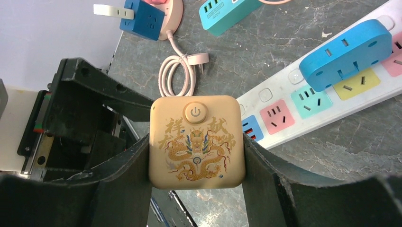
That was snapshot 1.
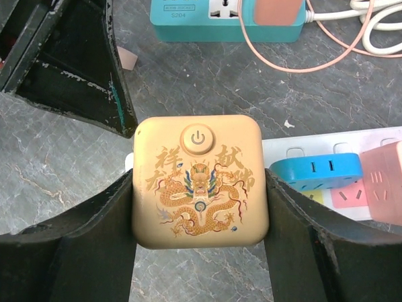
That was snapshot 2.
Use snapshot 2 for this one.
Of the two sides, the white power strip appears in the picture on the right.
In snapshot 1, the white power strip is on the right.
